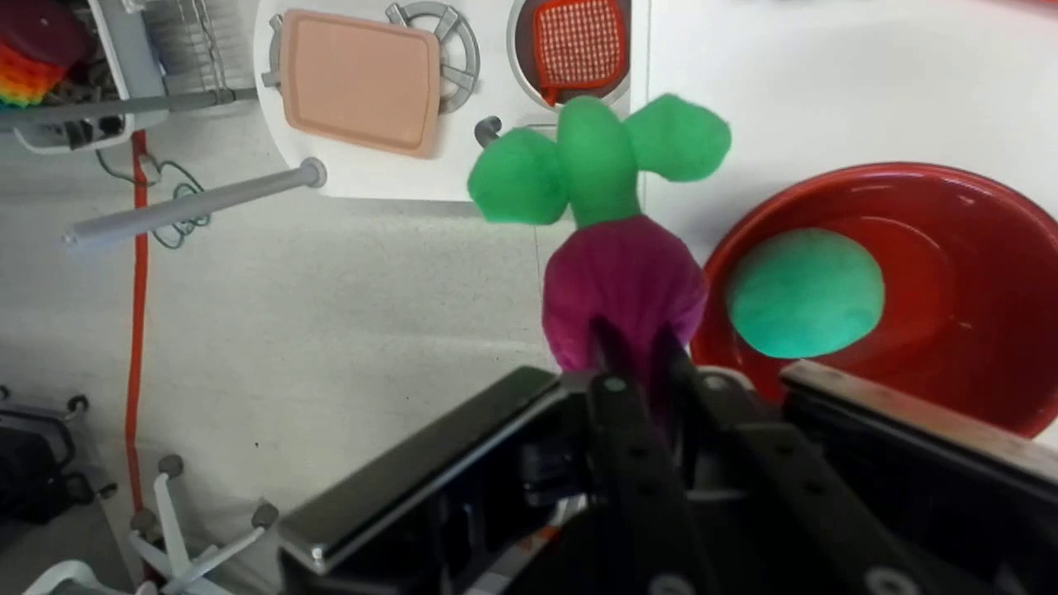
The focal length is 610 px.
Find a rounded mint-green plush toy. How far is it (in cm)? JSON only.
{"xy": [806, 287], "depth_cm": 27.2}
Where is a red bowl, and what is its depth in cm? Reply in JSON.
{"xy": [960, 238], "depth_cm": 28.1}
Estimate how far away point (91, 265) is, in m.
1.785
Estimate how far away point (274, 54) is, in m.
0.807
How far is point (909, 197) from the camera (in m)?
0.273
